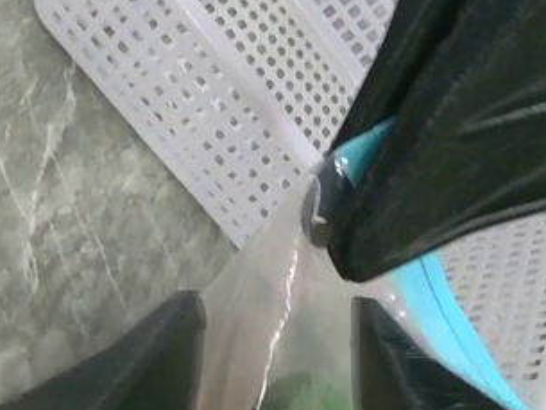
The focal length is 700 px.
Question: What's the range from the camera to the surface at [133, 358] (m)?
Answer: roughly 0.104 meters

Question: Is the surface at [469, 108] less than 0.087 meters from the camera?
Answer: no

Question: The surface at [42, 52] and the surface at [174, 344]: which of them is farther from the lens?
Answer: the surface at [42, 52]

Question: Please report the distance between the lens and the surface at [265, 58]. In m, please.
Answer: roughly 0.440 meters

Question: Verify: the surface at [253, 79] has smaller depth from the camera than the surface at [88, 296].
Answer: yes

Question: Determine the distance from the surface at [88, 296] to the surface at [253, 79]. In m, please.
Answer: roughly 0.120 meters

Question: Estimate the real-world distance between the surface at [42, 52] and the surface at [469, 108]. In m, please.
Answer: roughly 0.255 meters

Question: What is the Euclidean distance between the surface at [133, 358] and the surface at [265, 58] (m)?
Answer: roughly 0.355 meters

